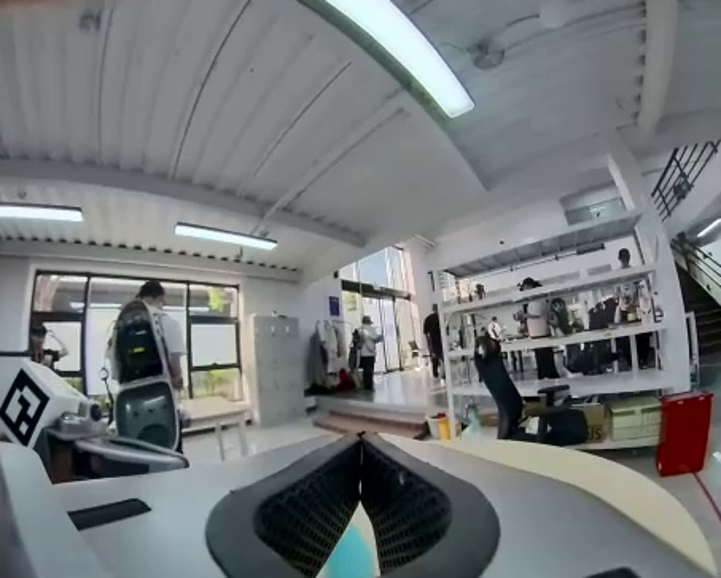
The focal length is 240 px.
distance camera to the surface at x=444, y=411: 2.64 m
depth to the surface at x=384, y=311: 5.85 m
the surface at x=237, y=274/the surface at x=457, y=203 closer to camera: the surface at x=457, y=203
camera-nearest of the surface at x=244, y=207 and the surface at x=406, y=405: the surface at x=244, y=207
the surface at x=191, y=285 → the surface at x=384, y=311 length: 4.19 m
